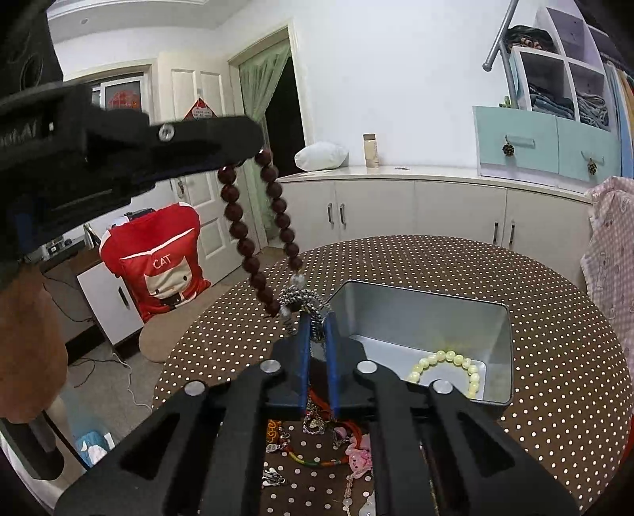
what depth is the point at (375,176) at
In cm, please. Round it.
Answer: 96 cm
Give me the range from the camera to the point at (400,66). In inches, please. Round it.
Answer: 40 in
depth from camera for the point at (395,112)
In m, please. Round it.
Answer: 1.17 m
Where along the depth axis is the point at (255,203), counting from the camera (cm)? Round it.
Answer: 232 cm
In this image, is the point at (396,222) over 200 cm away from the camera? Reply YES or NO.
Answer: NO
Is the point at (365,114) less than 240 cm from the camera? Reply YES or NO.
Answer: YES
